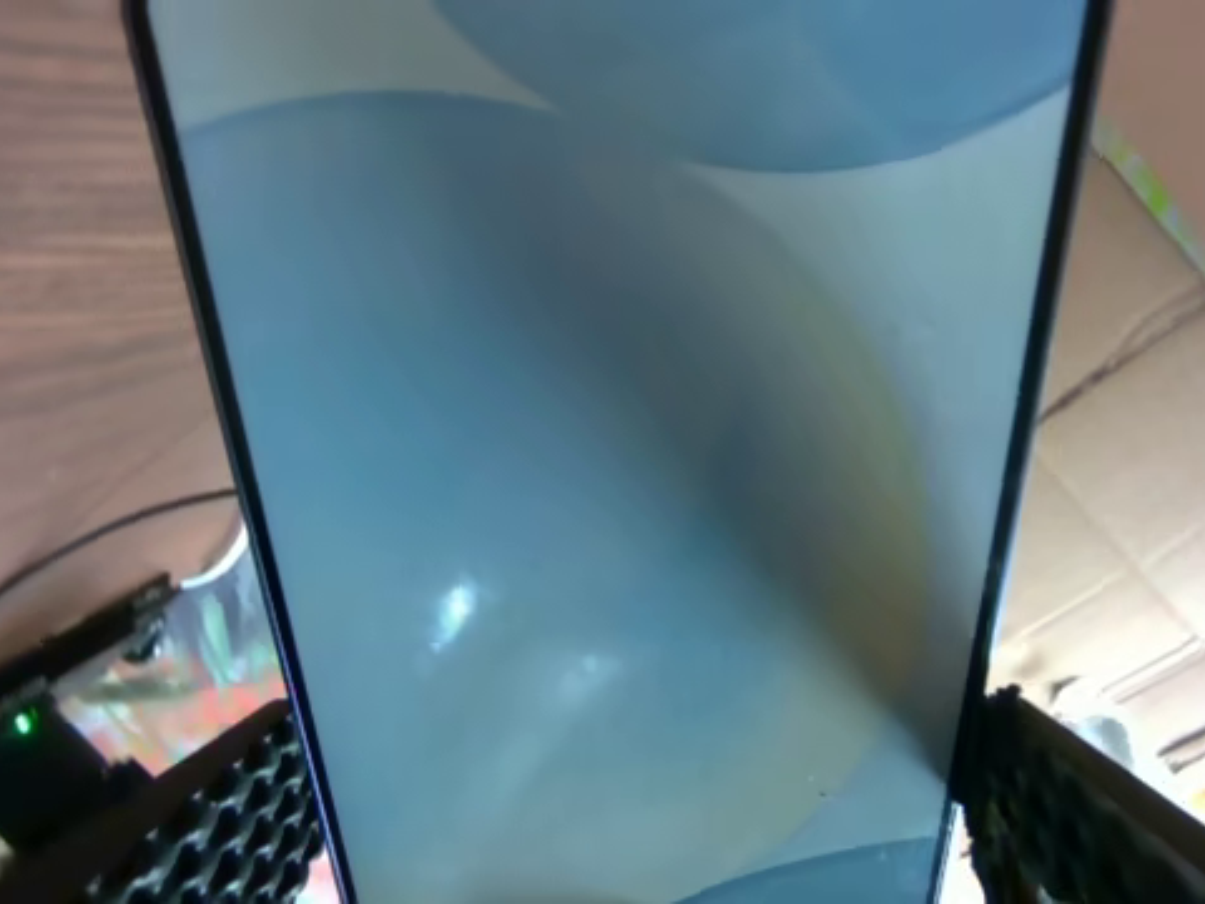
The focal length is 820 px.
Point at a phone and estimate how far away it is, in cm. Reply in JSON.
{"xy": [623, 249], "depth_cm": 6.7}
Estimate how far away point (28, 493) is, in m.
0.34
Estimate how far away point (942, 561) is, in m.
0.08
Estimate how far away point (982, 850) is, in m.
0.08
